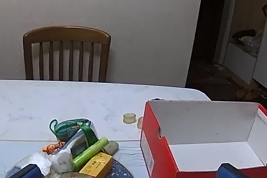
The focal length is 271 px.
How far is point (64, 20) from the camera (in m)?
1.294
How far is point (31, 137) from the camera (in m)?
0.542
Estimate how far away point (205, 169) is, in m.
0.488
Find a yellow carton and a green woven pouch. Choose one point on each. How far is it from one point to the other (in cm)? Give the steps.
Yellow carton: pixel (96, 163), depth ≈ 44.2 cm
Green woven pouch: pixel (70, 127), depth ≈ 47.5 cm
Gap across the image ≈ 7.6 cm
Depth gap = 47.5 - 44.2 = 3.3 cm
Distance = √(gap across the image² + depth gap²) = √(7.6² + 3.3²) = 8.3 cm
